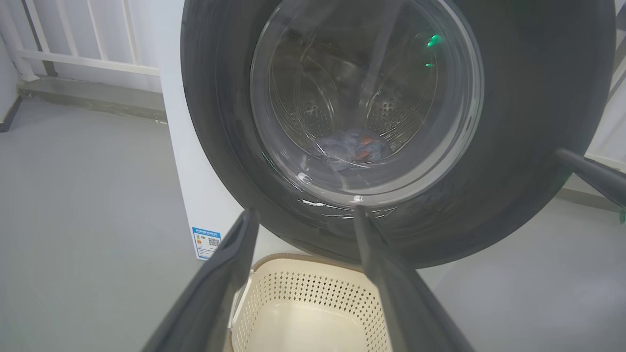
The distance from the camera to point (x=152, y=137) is 1.03 metres.
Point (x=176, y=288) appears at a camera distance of 0.53 metres.
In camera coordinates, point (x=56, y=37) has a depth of 1.02 metres.
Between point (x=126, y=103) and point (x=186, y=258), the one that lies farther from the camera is point (x=126, y=103).
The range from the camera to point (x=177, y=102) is 0.38 metres.
